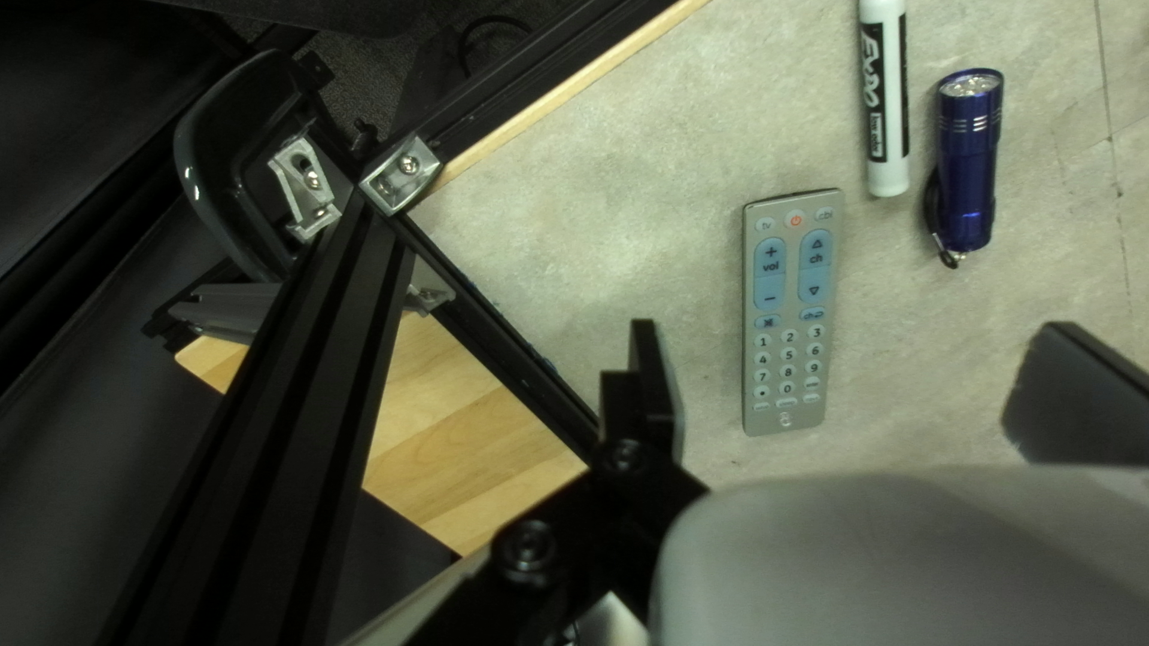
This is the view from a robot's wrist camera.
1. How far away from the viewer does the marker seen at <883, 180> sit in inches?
11.9
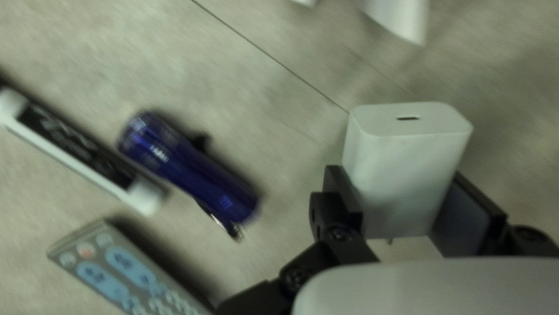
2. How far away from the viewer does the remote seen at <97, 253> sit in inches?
8.5
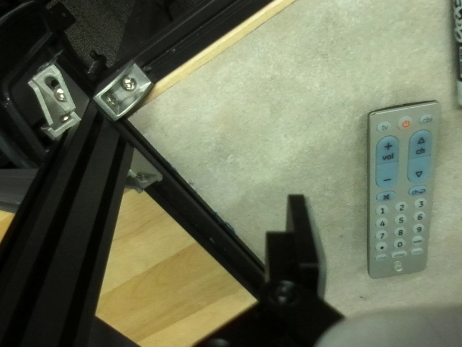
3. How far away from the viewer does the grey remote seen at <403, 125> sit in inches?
12.1
